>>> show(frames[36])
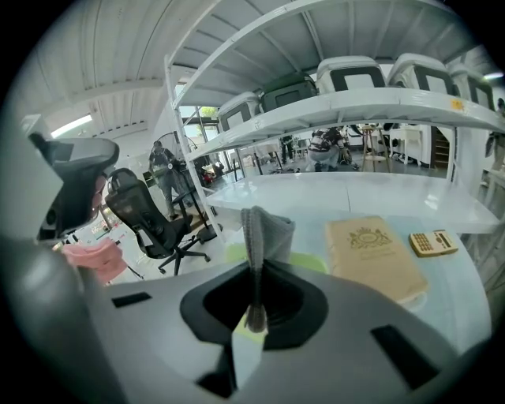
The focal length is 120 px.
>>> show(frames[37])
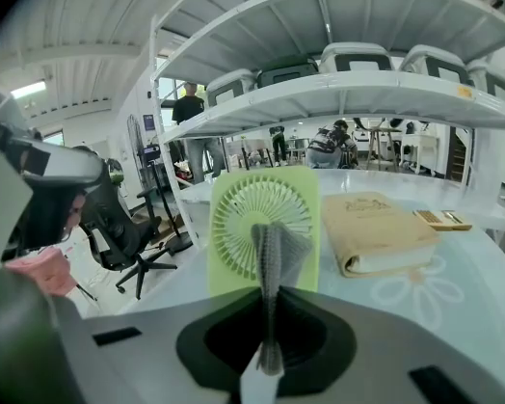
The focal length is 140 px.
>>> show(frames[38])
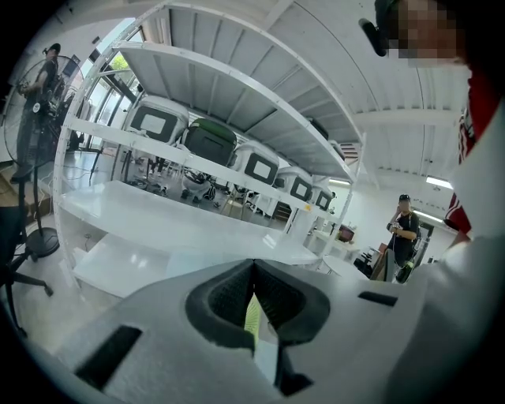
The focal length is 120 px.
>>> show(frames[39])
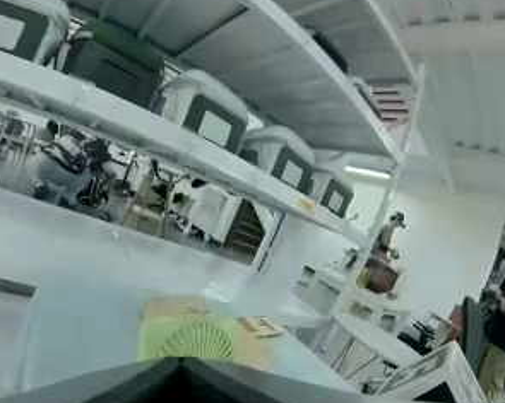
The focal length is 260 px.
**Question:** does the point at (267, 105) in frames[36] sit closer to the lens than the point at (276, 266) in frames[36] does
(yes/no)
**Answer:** No

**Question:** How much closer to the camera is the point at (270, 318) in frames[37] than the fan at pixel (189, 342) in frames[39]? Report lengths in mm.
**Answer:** 143 mm

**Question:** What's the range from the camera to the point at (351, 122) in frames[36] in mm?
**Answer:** Approximately 592 mm

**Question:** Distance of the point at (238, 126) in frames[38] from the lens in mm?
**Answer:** Approximately 954 mm

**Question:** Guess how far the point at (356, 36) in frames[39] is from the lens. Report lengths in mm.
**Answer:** Approximately 1149 mm

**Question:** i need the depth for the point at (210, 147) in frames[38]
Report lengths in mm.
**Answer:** Approximately 596 mm

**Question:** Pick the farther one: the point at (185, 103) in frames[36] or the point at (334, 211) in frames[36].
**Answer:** The point at (185, 103) in frames[36]

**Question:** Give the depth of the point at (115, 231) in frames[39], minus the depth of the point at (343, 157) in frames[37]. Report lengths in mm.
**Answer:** -1511 mm

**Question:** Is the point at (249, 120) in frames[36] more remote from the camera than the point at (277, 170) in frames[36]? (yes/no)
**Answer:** No

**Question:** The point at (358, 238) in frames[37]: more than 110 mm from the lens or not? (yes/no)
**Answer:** Yes

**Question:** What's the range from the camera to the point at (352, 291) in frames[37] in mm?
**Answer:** Approximately 132 mm

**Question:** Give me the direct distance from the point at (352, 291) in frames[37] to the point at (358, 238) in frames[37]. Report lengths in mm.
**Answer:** Approximately 71 mm

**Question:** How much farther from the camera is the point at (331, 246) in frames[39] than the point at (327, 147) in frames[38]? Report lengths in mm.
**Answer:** 4293 mm

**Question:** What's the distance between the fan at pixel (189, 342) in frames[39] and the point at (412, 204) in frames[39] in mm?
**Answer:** Approximately 5397 mm

